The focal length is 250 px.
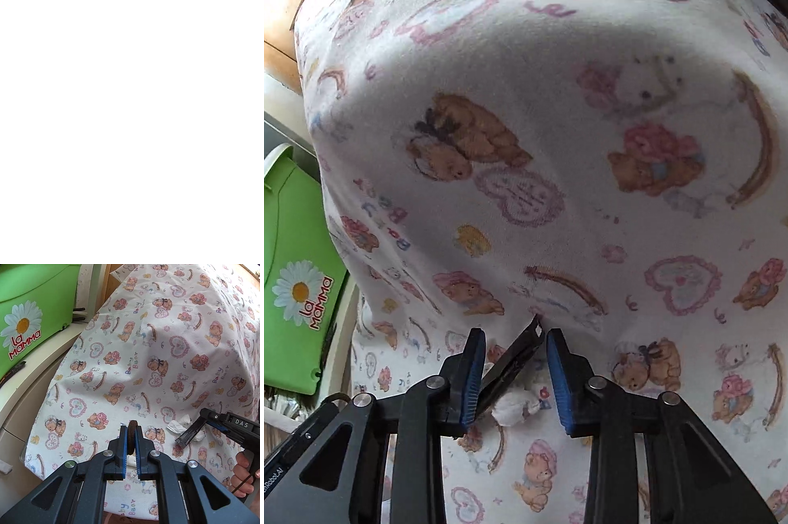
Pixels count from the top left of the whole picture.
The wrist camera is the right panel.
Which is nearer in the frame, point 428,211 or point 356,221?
point 428,211

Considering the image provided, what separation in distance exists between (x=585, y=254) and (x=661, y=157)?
4.6cm

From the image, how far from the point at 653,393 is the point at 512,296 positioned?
88 mm

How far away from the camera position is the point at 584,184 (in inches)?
2.45

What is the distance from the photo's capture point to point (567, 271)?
0.316 ft

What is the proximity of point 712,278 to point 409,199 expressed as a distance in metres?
0.121

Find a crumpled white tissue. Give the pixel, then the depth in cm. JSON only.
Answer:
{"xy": [515, 404], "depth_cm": 11.7}

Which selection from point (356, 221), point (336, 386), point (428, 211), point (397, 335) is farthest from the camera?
point (336, 386)

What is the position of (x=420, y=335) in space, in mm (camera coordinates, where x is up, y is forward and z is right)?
(-68, 207, -97)

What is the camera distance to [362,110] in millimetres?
50

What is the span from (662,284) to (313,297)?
49.0 cm

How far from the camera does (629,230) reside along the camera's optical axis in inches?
2.86

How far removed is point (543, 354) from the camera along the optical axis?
0.434 feet

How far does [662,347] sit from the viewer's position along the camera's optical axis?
10.3cm

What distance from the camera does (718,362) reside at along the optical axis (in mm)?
84

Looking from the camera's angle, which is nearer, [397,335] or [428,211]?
[428,211]

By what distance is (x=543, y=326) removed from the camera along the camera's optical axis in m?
0.132

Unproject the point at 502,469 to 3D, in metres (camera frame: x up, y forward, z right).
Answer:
(-0.130, 0.115, -0.013)
